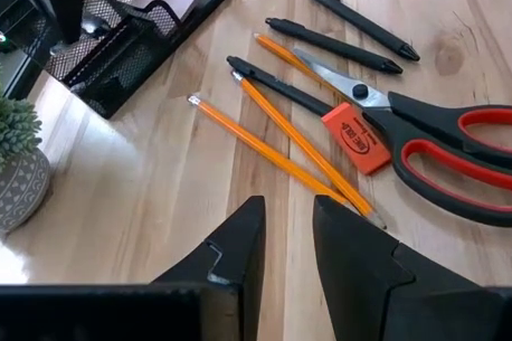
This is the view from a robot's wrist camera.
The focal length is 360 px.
Determine whether the orange eraser is narrower than 0.3 in.
No.
What length does the orange eraser have? Give it in inches. Reply in plain English.
The object referred to as the orange eraser is roughly 1.9 in long.
Distance, the orange eraser at [351, 132] to the scissors at [423, 128]? Give it in inches. Reply in plain English.
The distance separating the orange eraser at [351, 132] and the scissors at [423, 128] is roughly 1.6 in.
I need to know which of the organizer and the scissors is farther from the camera. Reply in plain English.
Of the organizer and the scissors, the one sitting further away is the organizer.
Where along the depth axis is the orange eraser, counting from the camera? Give it in inches. Reply in plain English.
The depth of the orange eraser is 8.9 in.
